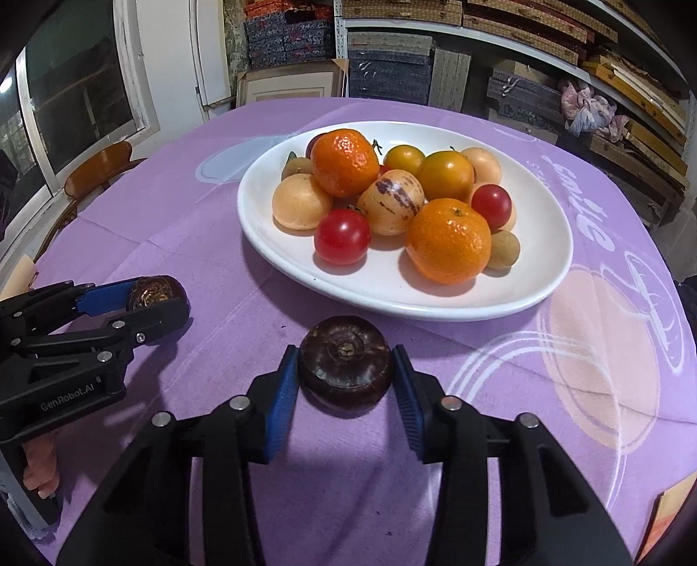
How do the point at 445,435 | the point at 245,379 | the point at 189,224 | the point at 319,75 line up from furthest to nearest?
the point at 319,75, the point at 189,224, the point at 245,379, the point at 445,435

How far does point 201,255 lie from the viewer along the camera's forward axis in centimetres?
18.2

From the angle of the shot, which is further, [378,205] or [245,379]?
[378,205]

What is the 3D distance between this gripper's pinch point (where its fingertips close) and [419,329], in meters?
0.042

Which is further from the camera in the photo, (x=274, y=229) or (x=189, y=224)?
(x=189, y=224)

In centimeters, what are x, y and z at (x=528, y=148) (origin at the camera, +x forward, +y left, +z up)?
(34.6, -33.0, 24.7)

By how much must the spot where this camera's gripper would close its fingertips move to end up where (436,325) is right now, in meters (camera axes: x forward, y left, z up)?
(0.010, -0.050, 0.015)

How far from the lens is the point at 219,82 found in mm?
1036

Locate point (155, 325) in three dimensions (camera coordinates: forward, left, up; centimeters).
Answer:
(11.0, 9.6, -2.0)

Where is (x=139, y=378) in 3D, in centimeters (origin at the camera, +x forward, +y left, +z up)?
(11.9, 12.3, -5.5)

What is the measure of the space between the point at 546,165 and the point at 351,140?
1.212 ft

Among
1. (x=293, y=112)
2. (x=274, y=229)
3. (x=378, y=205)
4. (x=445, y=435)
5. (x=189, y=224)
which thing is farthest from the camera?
(x=293, y=112)

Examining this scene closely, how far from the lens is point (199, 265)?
175mm

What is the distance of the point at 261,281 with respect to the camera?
0.163 m

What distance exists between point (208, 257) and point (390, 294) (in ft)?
0.440

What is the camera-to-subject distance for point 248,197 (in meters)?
0.167

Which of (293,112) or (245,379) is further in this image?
(293,112)

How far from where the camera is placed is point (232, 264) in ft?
0.573

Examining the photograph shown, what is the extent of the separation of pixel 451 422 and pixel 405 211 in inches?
4.41

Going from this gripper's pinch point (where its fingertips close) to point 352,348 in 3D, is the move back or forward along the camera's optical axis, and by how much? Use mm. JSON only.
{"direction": "back", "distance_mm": 19}

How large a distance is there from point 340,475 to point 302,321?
83 millimetres

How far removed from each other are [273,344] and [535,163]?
1.414ft

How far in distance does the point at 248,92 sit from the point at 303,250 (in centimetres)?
148.9

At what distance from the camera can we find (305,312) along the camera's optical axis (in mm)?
148

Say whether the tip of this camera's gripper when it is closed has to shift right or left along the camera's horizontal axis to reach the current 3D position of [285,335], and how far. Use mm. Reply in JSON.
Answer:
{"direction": "left", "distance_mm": 33}

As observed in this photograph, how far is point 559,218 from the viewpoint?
6.00 inches

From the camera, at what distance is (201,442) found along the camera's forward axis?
2.49 inches
